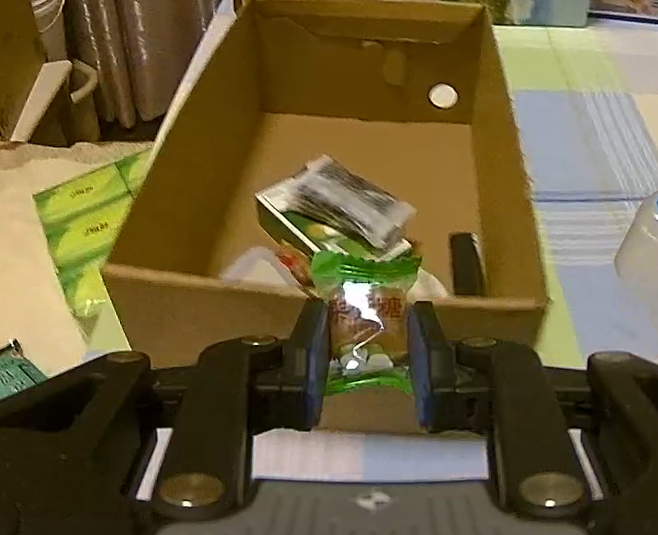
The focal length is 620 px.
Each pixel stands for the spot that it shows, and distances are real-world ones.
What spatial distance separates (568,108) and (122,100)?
1525 mm

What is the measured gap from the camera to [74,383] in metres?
0.091

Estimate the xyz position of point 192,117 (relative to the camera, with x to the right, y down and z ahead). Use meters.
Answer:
(-0.095, -0.100, 0.406)

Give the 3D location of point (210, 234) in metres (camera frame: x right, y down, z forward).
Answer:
(-0.090, -0.024, 0.464)

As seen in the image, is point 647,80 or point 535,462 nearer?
point 535,462

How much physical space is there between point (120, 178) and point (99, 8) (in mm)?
1039

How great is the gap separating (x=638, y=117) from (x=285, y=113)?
0.378 meters

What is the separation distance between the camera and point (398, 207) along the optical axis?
1.412 ft

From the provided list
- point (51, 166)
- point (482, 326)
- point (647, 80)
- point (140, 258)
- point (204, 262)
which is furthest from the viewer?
point (51, 166)

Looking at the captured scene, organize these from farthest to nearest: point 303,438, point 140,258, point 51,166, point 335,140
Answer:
point 51,166 > point 335,140 > point 303,438 > point 140,258

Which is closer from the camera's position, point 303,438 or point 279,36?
point 303,438

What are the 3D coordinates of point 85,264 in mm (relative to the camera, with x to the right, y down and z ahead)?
(-299, 4, 718)

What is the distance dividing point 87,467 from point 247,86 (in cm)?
50.2

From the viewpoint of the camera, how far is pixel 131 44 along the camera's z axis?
1704mm

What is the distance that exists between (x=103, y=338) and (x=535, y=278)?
30.2 cm

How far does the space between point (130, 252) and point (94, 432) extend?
0.255 m

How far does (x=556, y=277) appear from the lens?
0.453m

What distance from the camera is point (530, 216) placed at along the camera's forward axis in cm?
31.3

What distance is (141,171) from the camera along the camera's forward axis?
2.724 feet

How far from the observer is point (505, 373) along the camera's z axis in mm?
95

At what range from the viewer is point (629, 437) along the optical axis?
0.245 ft

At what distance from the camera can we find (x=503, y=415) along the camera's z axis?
3.21 inches
